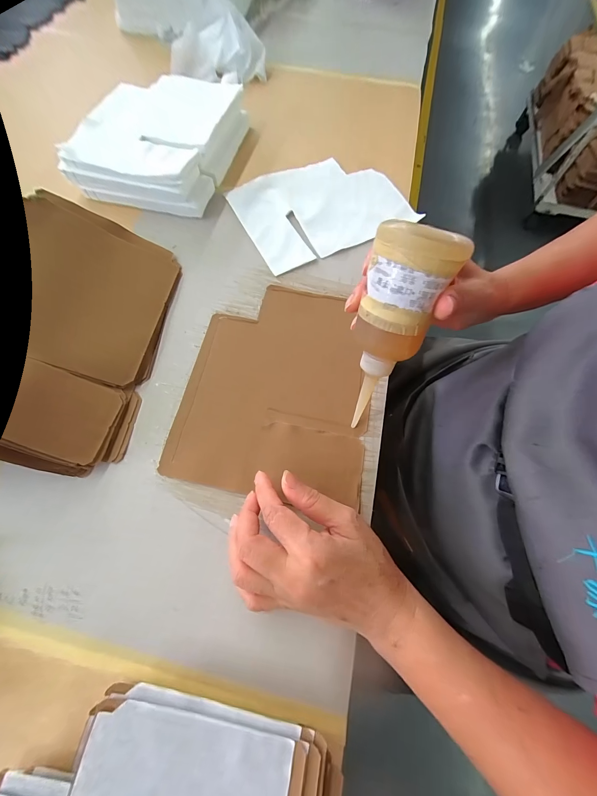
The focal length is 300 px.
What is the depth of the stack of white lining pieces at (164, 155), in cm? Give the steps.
Edge pixels: (58, 147), (240, 145)
Actual size ≈ 26.8 cm
Size in pixels = √((240 − 58)² + (147 − 145)²) = 182 px
Depth = focal length × actual size ÷ size in pixels = 300 × 26.8 ÷ 182 = 44.2 cm
